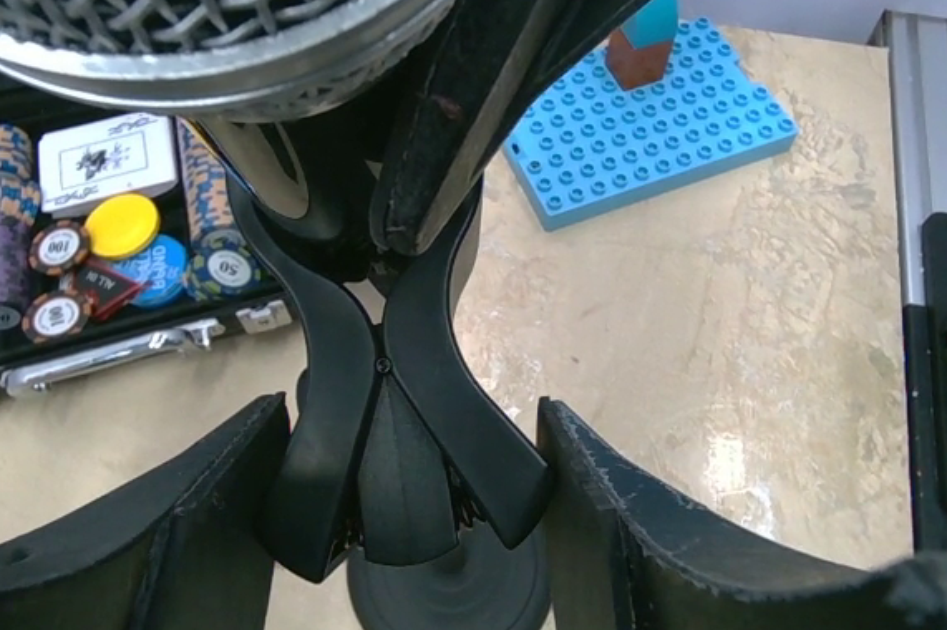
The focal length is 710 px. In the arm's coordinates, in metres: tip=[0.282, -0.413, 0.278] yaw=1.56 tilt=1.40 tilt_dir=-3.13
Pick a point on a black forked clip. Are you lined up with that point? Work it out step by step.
Black forked clip: pixel (410, 460)
Where the gripper would land if it went straight down: (410, 416)
Offset right in the picture ≈ 0.003 m
Offset up in the picture ≈ -0.016 m
Picture right, in the arm's axes = (cos(yaw), sin(yaw)) = (cos(1.56), sin(1.56)) = (0.011, 1.000)
Picture up, in the arm's axes = (-sin(yaw), cos(yaw)) = (-1.000, 0.011)
Move = offset right × picture right + offset up × picture up = 0.003 × (0.011, 1.000) + (-0.016) × (-1.000, 0.011) = (0.016, 0.003) m
New position = tip + move = (0.282, -0.413) + (0.016, 0.003) = (0.298, -0.410) m
Length of the move = √(0.016² + 0.003²) = 0.016 m
Lined up (within 0.02 m)? 0.016 < 0.02, so yes
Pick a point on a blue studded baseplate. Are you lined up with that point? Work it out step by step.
Blue studded baseplate: pixel (611, 145)
Where the gripper would land if it went straight down: (410, 416)
Offset right in the picture ≈ 0.105 m
Offset up in the picture ≈ 0.293 m
Picture right, in the arm's axes = (cos(yaw), sin(yaw)) = (cos(1.56), sin(1.56)) = (0.011, 1.000)
Picture up, in the arm's axes = (-sin(yaw), cos(yaw)) = (-1.000, 0.011)
Move = offset right × picture right + offset up × picture up = 0.105 × (0.011, 1.000) + 0.293 × (-1.000, 0.011) = (-0.292, 0.108) m
New position = tip + move = (0.282, -0.413) + (-0.292, 0.108) = (-0.010, -0.305) m
Length of the move = √((-0.292)² + 0.108²) = 0.311 m
Lined up (within 0.02 m)? 0.311 ≥ 0.02, so no
